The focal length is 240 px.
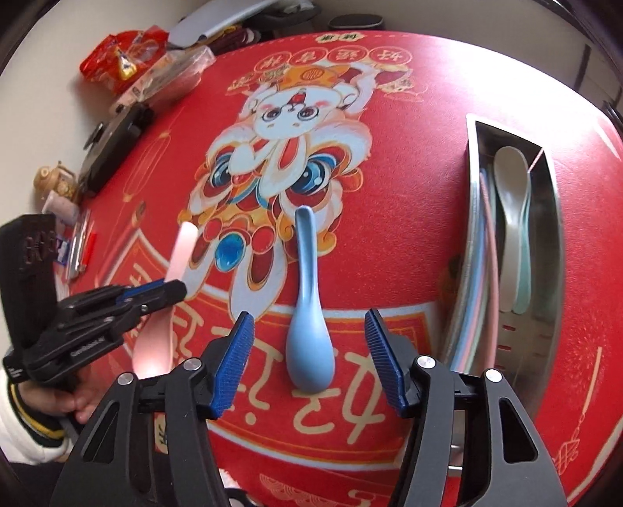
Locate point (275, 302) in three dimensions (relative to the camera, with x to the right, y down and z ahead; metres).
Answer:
(-0.026, 0.036, 0.196)

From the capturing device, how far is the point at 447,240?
0.171 metres

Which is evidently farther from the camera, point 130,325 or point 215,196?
point 215,196

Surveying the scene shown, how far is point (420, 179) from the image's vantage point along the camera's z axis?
0.193m

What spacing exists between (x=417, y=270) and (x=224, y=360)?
0.151 m

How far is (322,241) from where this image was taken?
0.660 ft

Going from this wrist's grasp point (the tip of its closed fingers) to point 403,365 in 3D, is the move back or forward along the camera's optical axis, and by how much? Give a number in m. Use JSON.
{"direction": "back", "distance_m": 0.053}

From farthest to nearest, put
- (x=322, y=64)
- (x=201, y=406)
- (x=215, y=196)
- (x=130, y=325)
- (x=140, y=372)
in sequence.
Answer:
(x=322, y=64) → (x=215, y=196) → (x=140, y=372) → (x=130, y=325) → (x=201, y=406)

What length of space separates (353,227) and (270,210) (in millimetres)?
81

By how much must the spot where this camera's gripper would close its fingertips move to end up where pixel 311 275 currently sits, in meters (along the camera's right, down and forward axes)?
(0.002, -0.024, 0.059)

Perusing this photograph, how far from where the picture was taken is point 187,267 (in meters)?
0.235

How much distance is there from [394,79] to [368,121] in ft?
0.346

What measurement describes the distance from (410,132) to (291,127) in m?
0.137

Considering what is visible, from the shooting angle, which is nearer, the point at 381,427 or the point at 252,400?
the point at 381,427

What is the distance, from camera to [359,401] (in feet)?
0.505

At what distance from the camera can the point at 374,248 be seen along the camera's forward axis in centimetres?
18.7

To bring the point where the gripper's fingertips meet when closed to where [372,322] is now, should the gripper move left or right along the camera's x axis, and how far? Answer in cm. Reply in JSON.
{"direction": "right", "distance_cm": 2.9}

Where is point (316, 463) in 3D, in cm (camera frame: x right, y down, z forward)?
(0.8, 16.6, 14.3)

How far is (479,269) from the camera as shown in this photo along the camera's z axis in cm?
15.1

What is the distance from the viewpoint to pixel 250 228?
22.6 cm

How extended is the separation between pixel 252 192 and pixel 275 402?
0.200 m

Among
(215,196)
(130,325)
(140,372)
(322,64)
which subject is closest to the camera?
(130,325)

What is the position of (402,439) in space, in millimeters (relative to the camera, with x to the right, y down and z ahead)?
(72, 137, 134)

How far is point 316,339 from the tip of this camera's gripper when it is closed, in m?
0.038

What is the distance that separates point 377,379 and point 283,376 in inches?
2.88

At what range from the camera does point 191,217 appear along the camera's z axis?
25.6 cm
